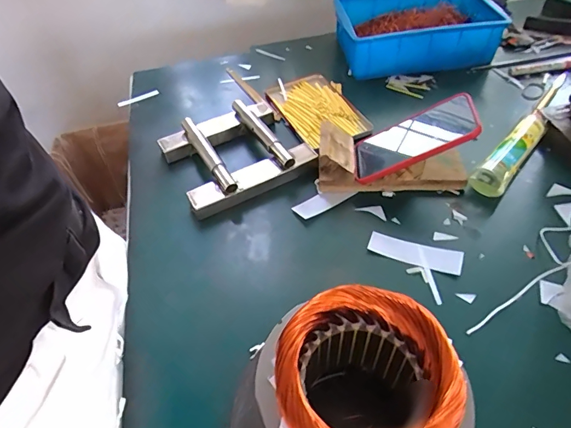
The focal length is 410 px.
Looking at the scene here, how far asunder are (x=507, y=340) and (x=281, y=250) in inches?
10.64

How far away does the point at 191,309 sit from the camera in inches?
19.44

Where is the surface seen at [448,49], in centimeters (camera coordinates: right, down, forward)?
(28.8, -29.1, 73.7)

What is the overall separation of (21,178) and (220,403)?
279 mm

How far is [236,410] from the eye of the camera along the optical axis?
1.297 feet

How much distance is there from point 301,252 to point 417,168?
7.52 inches

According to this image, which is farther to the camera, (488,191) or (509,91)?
(509,91)

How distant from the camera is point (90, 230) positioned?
369 mm

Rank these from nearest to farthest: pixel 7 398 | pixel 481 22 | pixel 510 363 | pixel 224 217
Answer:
pixel 7 398, pixel 510 363, pixel 224 217, pixel 481 22

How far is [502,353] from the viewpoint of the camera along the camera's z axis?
432 millimetres

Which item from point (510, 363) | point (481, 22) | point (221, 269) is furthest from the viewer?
point (481, 22)

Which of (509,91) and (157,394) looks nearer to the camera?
(157,394)

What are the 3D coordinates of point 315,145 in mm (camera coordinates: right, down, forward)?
(47, -108, 651)

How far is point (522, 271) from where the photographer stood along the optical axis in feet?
1.622

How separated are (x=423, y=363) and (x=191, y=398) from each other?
0.800ft

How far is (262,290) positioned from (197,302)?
0.262 feet

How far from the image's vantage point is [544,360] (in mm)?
427

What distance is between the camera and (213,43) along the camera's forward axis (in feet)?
3.597

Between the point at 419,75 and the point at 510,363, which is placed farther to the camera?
the point at 419,75

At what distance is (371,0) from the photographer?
837mm

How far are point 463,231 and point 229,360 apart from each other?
33.4cm

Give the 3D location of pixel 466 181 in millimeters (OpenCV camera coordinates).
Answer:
(245, -44, 569)

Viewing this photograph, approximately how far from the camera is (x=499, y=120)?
66.7 cm
